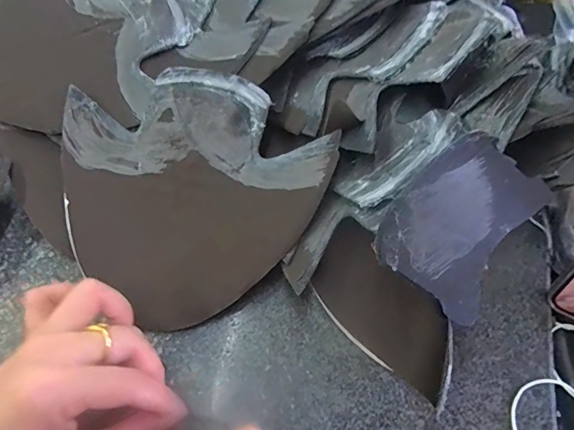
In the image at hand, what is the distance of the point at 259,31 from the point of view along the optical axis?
1.091 ft

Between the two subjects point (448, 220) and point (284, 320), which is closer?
point (448, 220)

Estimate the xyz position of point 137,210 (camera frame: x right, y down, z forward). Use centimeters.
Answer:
(-10.3, -0.3, 29.6)

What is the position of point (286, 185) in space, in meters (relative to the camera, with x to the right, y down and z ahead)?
(0.000, -0.020, 0.287)

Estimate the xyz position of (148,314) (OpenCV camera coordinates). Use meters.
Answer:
(-0.088, 0.063, 0.274)

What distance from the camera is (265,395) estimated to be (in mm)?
260

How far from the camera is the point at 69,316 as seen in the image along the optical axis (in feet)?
0.755

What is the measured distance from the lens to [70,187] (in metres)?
0.301

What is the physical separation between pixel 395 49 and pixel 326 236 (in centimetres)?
14.1

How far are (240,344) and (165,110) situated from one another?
17.0cm

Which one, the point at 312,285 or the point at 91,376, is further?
the point at 312,285

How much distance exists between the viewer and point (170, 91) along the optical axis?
0.308 meters

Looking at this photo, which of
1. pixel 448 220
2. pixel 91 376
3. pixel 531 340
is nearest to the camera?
pixel 91 376

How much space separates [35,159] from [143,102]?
8.8 centimetres

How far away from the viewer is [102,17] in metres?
0.347

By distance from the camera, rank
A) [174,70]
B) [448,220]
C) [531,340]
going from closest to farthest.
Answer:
[448,220] → [531,340] → [174,70]

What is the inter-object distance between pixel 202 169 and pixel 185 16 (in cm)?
14.0

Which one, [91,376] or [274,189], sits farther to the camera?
[274,189]

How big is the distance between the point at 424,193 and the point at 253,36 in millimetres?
193

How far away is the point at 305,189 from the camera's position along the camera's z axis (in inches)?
11.11

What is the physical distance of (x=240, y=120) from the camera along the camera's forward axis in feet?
0.981

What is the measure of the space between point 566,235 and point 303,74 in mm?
220

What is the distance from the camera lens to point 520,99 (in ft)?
0.837
